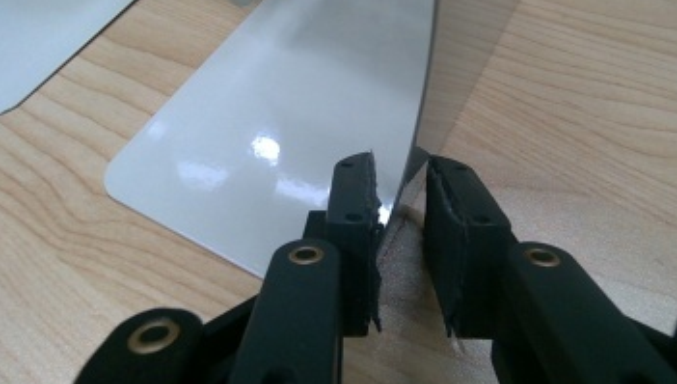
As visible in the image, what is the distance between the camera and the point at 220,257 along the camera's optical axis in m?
0.114

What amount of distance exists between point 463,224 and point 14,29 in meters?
0.187

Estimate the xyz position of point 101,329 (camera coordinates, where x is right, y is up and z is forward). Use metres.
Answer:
(-0.058, -0.034, 0.107)

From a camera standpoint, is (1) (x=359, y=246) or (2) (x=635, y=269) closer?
(1) (x=359, y=246)

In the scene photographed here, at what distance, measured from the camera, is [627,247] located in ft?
0.344

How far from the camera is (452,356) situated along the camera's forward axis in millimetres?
97

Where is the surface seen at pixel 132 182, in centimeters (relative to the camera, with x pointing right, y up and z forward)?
(-6.0, 0.3, 12.7)

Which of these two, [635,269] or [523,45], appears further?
[523,45]

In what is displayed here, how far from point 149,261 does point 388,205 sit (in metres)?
0.065

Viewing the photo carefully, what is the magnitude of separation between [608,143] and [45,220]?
16.5 cm

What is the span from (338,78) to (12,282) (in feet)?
0.355

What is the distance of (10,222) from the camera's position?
0.124 meters

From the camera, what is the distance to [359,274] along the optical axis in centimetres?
7.4

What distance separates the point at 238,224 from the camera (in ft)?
0.386

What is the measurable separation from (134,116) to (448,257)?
0.371 feet

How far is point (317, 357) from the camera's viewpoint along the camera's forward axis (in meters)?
0.050

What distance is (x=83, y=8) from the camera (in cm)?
16.9

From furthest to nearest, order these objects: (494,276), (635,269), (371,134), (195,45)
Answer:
(195,45) > (371,134) > (635,269) > (494,276)

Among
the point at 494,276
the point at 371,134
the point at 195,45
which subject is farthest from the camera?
the point at 195,45

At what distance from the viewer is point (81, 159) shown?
133 millimetres

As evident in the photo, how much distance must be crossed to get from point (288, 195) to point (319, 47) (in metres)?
0.060

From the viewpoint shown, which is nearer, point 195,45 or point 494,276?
point 494,276

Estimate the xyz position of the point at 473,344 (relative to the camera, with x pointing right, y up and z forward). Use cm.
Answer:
(3.2, -3.6, 9.7)
